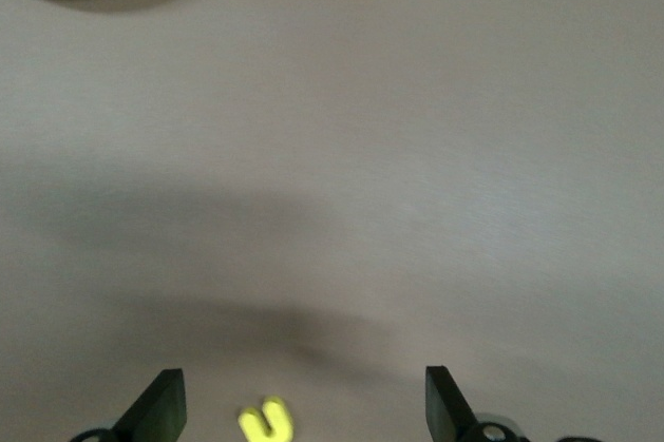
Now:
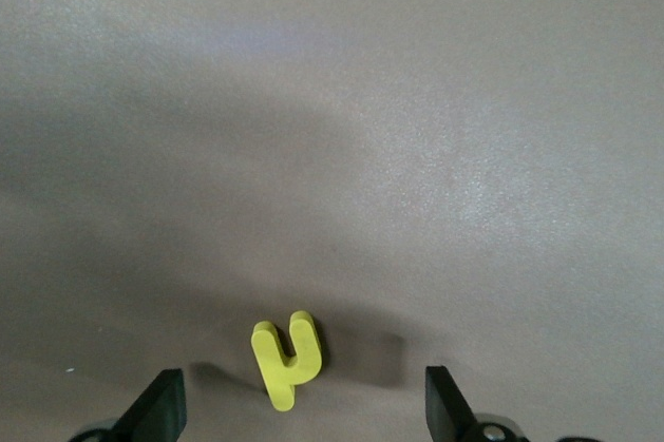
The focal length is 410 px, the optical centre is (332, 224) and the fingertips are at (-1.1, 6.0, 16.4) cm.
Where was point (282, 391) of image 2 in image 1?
out of view
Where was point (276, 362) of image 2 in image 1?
[259, 434]
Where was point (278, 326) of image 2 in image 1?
[258, 408]
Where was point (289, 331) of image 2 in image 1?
[265, 411]
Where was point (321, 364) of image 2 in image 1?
[294, 431]
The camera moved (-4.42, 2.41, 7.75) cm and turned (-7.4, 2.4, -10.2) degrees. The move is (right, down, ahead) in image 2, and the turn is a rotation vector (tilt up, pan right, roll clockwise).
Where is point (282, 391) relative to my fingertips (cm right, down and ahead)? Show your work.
Match in image 1: out of view, so can't triangulate
Estimated depth ≈ 15.3 cm
Right of the camera = (x − centre x) × depth / focal length = (282 − 332) × 15.3 / 410 = -1.9 cm
Down from the camera = (y − centre y) × depth / focal length = (391 − 224) × 15.3 / 410 = 6.2 cm
Offset = (right, down, depth) − fingertips = (-1.9, 6.2, 15.3) − (-1.1, 6.0, 16.4) = (-0.8, 0.2, -1.1) cm
Is that point where the fingertips would close? yes
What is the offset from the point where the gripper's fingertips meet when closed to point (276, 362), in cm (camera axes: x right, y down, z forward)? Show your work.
Match in image 1: (259, 434)
Lens distortion: small
Corrected for the turn = (259, 434) rotated by (7.4, -2.4, 10.2) degrees = (215, 356)
Shift in x = 215 − 276 = -61 px
Pixels from centre = 215 − 332 = -117 px
Depth = (focal length × move right − pixels from centre × move ahead) / shift = (410 × (-4.42) − (-117) × 7.75) / (-61) = (-1812.2 − (-906.75)) / (-61) = -905.45 / (-61) = 14.8 cm
Right of the camera = (x − centre x) × depth / focal length = (276 − 332) × 14.8 / 410 = -2.0 cm
Down from the camera = (y − centre y) × depth / focal length = (362 − 224) × 14.8 / 410 = 5.0 cm
Offset = (right, down, depth) − fingertips = (-2.0, 5.0, 14.8) − (-1.1, 6.0, 16.4) = (-0.9, -1.0, -1.6) cm
Is that point where the fingertips would close? maybe
